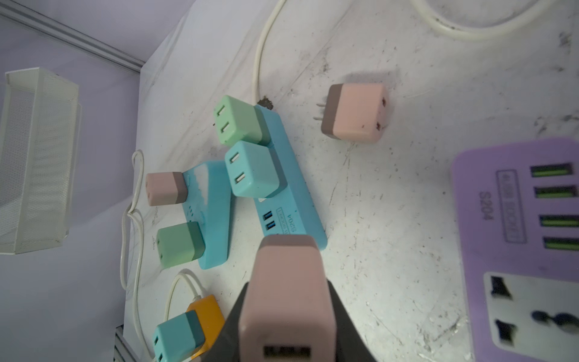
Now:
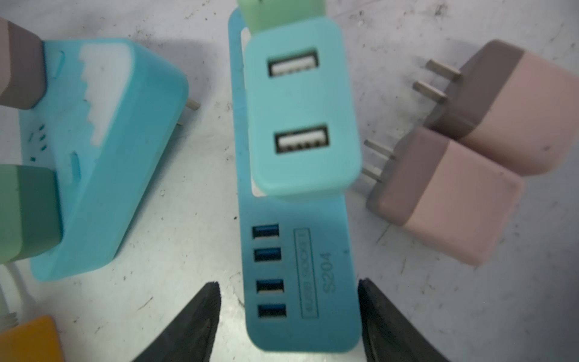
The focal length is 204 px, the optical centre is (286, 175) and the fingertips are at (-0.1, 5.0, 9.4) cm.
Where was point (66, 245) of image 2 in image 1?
[207, 251]
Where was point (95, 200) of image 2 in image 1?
[211, 228]
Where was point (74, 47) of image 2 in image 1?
[191, 171]
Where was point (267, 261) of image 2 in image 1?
[271, 228]
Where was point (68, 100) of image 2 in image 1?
[194, 192]
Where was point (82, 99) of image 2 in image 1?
[198, 189]
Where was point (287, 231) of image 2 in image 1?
[274, 211]
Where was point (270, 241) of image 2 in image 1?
[270, 219]
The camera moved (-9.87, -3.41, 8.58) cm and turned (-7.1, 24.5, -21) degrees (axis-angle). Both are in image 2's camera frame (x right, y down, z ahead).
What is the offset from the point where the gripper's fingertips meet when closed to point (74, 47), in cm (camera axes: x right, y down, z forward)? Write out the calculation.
In image 1: (191, 171)
Lens distortion: small, but non-square pixels can throw off triangulation
Depth ≈ 11.3 cm
Right of the camera ≈ -11.8 cm
Down from the camera ≈ -6.6 cm
Offset = (right, down, depth) − fingertips = (-11.8, -6.6, 11.3) − (-0.1, 5.0, 9.4) = (-11.7, -11.6, 1.9) cm
Would the fingertips close on that exact spot? no
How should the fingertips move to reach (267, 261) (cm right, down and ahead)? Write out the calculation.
In image 1: (271, 228)
Lens distortion: small
Without the rotation = (271, 228) rotated by (7.1, -24.5, 21) degrees = (161, 181)
Parallax in x = 161 − 267 = -106 px
Pixels from centre = 161 − 286 = -125 px
Depth = (focal length × move right − pixels from centre × move ahead) ÷ parallax = (204 × (-9.87) − (-125) × 8.58) ÷ (-106) = (-2013.48 − (-1072.5)) ÷ (-106) = -940.98 ÷ (-106) = 8.9 cm
Right of the camera ≈ -0.8 cm
Down from the camera ≈ 3.5 cm
Offset = (right, down, depth) − fingertips = (-0.8, 3.5, 8.9) − (-0.1, 5.0, 9.4) = (-0.7, -1.5, -0.5) cm
Would the fingertips close on that exact spot? maybe
